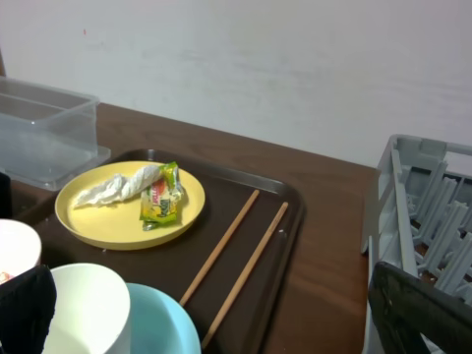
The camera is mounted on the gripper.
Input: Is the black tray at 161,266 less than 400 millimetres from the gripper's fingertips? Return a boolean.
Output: true
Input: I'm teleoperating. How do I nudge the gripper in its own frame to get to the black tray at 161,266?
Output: left: 47 millimetres / down: 153 millimetres / forward: 190 millimetres
